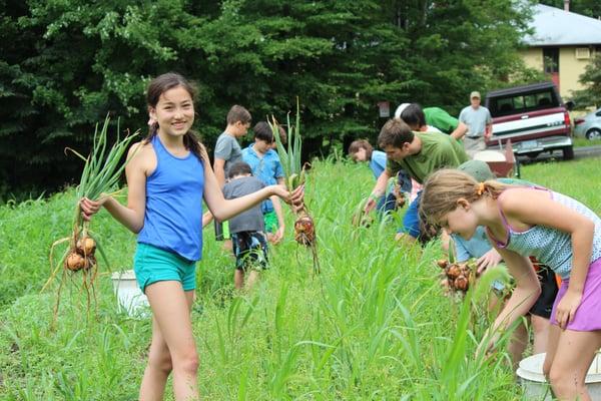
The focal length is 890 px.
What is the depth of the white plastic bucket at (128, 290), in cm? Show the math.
Edge pixels: (122, 270), (138, 317)
Actual size ≈ 35.6 cm
Apparent size = √((138 - 122)² + (317 - 270)²) = 50 px
Depth = focal length × actual size / apparent size = 890 × 35.6 / 50 = 633.7 cm
